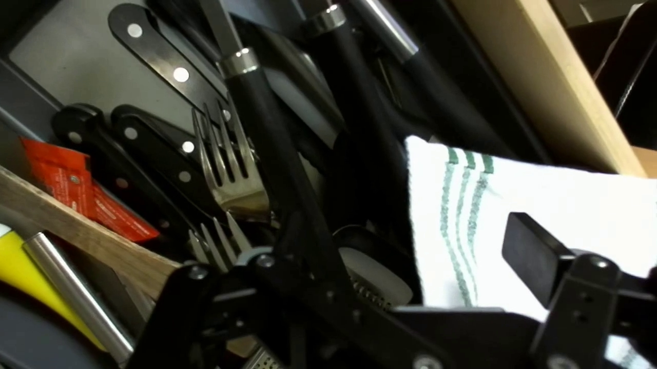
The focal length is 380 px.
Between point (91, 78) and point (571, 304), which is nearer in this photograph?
point (571, 304)

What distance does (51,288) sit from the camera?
0.789 ft

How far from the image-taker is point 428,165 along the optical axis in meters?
0.192

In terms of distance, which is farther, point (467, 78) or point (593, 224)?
point (467, 78)

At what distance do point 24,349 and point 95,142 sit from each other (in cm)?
14.7

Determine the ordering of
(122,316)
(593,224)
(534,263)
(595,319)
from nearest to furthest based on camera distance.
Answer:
(595,319) → (534,263) → (593,224) → (122,316)

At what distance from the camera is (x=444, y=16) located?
214 mm

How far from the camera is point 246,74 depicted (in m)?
0.146

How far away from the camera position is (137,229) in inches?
8.74

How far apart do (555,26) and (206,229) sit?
0.706 feet

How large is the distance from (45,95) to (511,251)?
10.66 inches

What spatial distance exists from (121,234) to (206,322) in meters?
0.164

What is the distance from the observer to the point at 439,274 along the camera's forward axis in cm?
17.2

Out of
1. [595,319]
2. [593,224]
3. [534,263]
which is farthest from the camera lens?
[593,224]

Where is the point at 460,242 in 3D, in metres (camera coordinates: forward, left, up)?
(0.200, -0.068, -0.030)

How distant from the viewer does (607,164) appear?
7.90 inches

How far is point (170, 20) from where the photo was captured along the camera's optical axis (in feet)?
0.707

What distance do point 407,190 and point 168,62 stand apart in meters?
0.155

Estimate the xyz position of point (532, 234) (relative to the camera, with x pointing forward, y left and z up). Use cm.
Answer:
(13.8, -7.3, -1.8)

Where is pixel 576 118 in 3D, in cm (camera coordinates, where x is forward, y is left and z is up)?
(19.3, -12.6, 3.5)

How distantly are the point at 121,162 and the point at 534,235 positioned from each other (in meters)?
0.209

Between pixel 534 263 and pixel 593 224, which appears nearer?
pixel 534 263

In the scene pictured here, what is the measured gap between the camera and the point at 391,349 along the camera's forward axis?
73 millimetres
